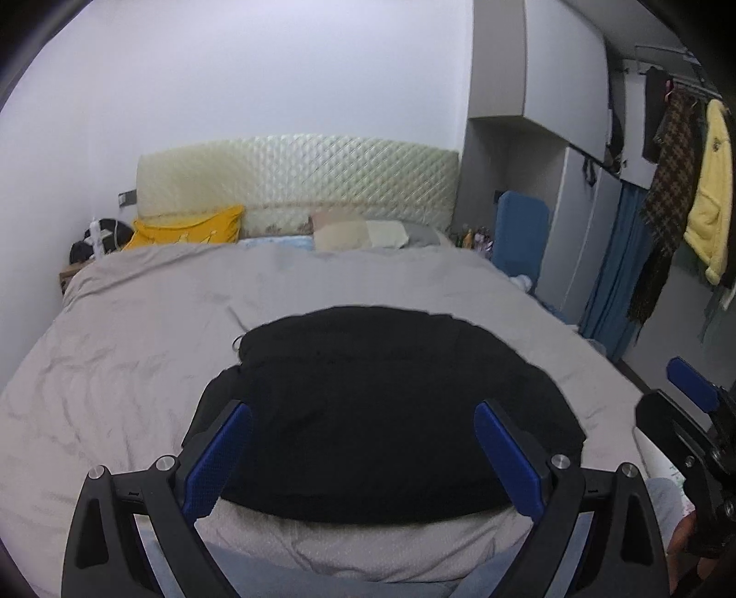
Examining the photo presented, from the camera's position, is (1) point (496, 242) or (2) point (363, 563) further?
(1) point (496, 242)

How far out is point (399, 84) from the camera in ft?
3.599

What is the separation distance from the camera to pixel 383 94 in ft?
3.666

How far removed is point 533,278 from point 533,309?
58.0 cm

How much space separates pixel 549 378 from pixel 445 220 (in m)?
1.297

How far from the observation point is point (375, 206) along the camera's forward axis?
135.1 cm

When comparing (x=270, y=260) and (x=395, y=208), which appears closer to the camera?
(x=270, y=260)

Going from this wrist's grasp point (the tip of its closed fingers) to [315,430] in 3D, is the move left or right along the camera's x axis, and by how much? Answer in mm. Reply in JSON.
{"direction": "left", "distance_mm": 48}

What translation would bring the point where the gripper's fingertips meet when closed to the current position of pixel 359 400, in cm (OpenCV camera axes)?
(-0.5, 4.7, 14.9)

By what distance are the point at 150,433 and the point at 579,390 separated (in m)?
0.857

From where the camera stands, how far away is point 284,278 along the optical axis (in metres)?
0.827

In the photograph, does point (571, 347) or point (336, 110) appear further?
point (336, 110)

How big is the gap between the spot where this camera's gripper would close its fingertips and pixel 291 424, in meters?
0.164

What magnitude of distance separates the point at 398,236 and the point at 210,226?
2.749 ft

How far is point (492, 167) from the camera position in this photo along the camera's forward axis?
4.484 ft

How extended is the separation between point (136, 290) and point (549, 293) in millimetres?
1962

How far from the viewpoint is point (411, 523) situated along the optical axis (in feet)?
0.892

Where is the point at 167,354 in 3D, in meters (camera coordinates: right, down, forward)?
(-0.421, 0.073, 0.492)

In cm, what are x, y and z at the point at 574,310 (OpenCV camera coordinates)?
(145.7, -7.1, 156.5)

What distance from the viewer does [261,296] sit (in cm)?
73.2

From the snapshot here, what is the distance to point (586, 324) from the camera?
1616 mm

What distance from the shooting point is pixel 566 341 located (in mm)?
673

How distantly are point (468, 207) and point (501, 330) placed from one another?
3.521 feet

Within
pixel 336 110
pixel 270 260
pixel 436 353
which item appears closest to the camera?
pixel 436 353

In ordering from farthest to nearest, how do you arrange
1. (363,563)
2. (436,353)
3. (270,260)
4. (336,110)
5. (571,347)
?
(336,110), (270,260), (571,347), (436,353), (363,563)

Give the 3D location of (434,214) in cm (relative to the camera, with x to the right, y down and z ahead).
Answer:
(37.8, -57.8, 143.6)

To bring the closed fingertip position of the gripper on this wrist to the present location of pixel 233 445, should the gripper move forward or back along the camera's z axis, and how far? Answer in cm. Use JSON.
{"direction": "back", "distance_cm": 3.9}
